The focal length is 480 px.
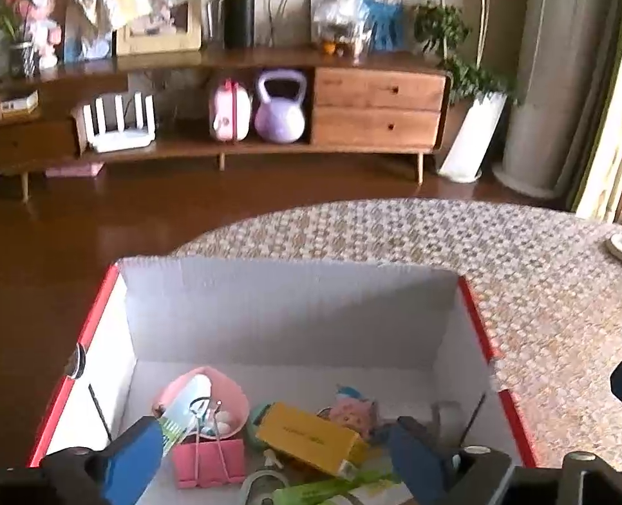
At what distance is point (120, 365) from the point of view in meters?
0.36

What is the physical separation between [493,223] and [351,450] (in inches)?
19.51

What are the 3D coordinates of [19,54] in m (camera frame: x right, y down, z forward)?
(-1.031, -0.759, 1.416)

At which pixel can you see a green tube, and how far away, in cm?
(328, 489), 28.4 cm

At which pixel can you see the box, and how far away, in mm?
[476,325], 329 mm

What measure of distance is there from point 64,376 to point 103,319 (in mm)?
65

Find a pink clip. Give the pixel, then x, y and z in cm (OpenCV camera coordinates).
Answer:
(209,464), at (-7.1, 14.9, 31.2)

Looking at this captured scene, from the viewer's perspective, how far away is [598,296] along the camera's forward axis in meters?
0.56

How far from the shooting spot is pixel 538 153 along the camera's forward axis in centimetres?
187.5

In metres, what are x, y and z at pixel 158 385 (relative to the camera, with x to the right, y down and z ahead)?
(-0.131, 0.113, 0.388)

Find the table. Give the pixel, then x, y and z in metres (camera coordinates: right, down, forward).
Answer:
(573, 293), at (0.339, 0.044, 0.554)

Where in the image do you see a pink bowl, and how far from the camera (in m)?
[235,396], 0.351 m

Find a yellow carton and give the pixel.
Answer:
(309, 438)

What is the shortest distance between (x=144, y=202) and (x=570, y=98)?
1713 mm

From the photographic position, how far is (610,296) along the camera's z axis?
55.8 cm

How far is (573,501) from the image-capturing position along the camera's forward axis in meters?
0.07

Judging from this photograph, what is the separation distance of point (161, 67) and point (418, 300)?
1.47 metres

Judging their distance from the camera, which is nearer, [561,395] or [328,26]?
[561,395]

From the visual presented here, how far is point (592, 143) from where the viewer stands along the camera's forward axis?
162.6 cm

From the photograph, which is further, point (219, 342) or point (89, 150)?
point (89, 150)

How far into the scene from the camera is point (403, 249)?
1.965ft

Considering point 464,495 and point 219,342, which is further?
point 219,342

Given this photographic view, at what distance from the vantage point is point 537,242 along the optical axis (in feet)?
2.14
